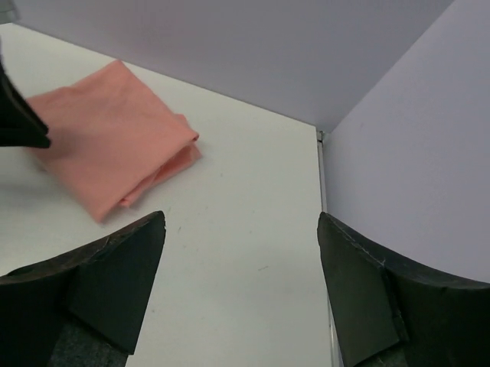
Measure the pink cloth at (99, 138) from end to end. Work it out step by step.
True size ≈ 21.0 cm
Endpoints: (50, 171), (159, 99)
Size in pixels = √((159 - 50)² + (171 - 99)²) = 131 px
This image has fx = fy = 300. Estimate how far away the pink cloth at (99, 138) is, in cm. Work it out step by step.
Distance from the camera = focal length × true size / size in pixels = 300 × 21.0 / 131 = 48.1 cm
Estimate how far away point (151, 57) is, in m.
0.582
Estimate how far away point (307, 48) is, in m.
0.545
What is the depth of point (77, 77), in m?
0.537
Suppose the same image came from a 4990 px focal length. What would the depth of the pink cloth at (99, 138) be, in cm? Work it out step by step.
Distance from the camera = focal length × true size / size in pixels = 4990 × 21.0 / 131 = 799.9 cm
